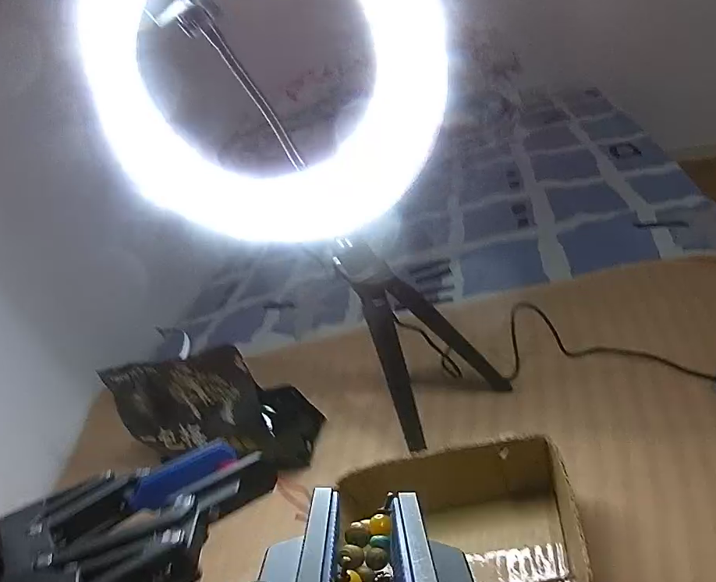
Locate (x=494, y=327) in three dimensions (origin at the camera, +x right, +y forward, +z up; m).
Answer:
(0.148, 0.503, -0.036)

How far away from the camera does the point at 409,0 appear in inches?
8.34

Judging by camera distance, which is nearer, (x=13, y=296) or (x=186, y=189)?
(x=186, y=189)

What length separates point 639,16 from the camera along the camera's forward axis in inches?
43.95

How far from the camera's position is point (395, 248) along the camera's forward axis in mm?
802

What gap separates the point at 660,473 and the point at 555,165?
27.39 inches

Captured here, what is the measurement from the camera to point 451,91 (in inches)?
38.69

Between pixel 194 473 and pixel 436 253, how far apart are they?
1.878 feet

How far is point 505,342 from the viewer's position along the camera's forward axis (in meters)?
0.47

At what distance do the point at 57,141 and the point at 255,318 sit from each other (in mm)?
539

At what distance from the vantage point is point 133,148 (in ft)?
1.08

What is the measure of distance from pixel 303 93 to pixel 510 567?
40.36 inches

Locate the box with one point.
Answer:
[556, 484]

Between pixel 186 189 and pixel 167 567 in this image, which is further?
pixel 186 189

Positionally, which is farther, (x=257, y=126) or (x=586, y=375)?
(x=257, y=126)

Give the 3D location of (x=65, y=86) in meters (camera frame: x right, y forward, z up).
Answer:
(-0.591, 0.797, 0.452)

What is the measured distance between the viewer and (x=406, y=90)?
24.4 centimetres

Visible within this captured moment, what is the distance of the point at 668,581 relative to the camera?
0.704 ft
